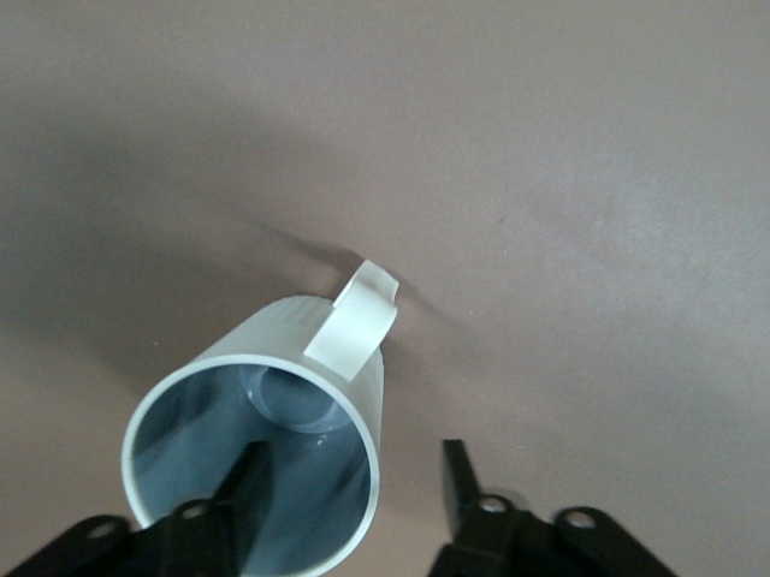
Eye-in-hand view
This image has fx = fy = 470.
Prompt: In the gripper frame, how far must I translate up or down so I'm aligned with the cup at (x=266, y=385), in centimetres?
Response: 0.8 up

Prompt: Quick check: fingertips to the cup at (x=266, y=385), along the approach axis, how far, in centimetres?
Response: 5.9

Prompt: How far must I translate sideways so my jaws align with the cup at (x=266, y=385), in centimetres?
Response: 4.7 to the left

